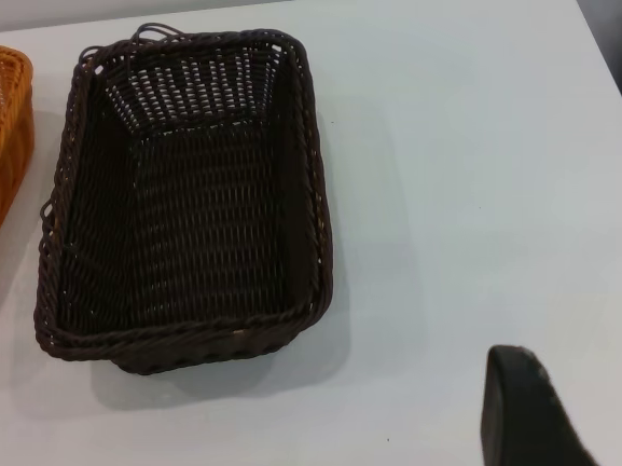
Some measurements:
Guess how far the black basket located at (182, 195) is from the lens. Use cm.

about 58.5cm

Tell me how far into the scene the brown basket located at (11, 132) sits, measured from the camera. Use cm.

about 56.3cm

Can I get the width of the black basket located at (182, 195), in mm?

about 204mm

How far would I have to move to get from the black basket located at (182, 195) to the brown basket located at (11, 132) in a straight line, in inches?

about 5.9in

